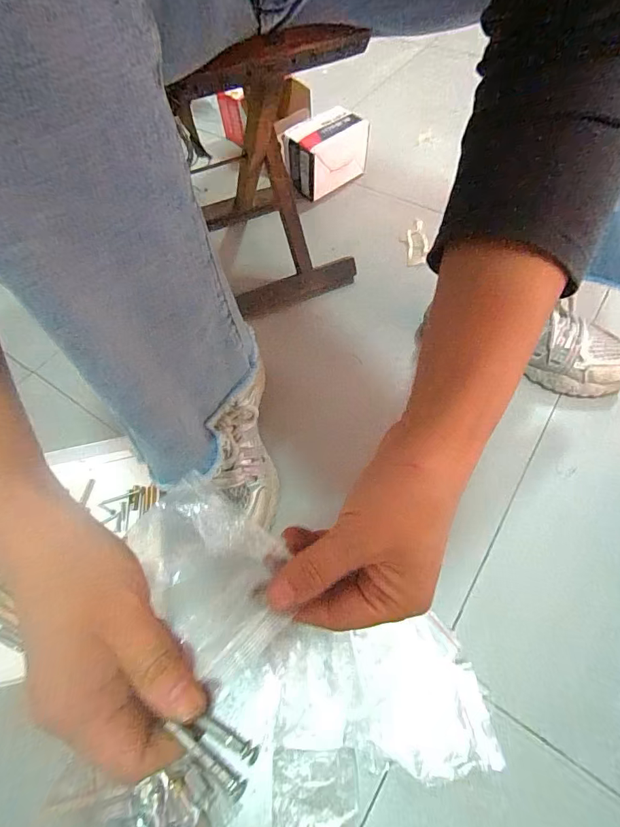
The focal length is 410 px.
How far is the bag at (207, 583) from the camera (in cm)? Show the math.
Edges: (163, 495), (265, 650)
Physical size ≈ 9.4 cm
Size in the image = √((265 − 163)² + (650 − 495)²) = 186 px
Depth = focal length × physical size / size in the image = 410 × 9.4 / 186 = 20.7 cm
